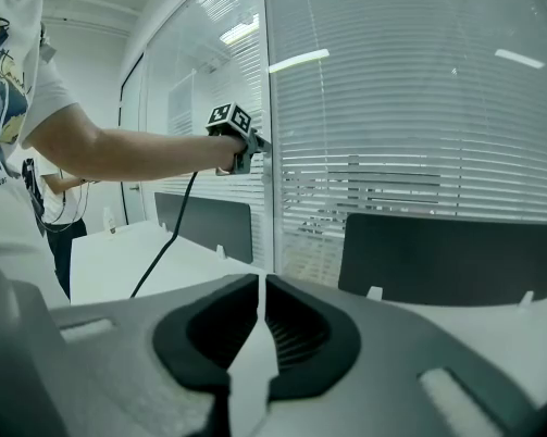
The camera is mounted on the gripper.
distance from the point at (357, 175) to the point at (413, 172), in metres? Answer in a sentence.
A straight line from the point at (357, 175) to the point at (413, 172) would be 0.142 m long.
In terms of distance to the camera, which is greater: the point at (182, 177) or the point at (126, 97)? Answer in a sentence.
Measured from the camera, the farther of the point at (182, 177) and the point at (126, 97) is the point at (126, 97).
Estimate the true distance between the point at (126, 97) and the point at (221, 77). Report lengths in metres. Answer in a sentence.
The direct distance between the point at (126, 97) and the point at (221, 77) works out to 1.616 m.
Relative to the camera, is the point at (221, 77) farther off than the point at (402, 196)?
Yes.
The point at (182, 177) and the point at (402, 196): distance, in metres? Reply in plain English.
Straight-line distance, the point at (182, 177) to the point at (402, 196): 0.883 m.
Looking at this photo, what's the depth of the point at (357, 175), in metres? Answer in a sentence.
Seen from the camera, the point at (357, 175) lies at a depth of 0.394 m.
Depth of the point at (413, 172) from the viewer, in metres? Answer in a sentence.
From the lens, the point at (413, 172) is about 0.323 m away.
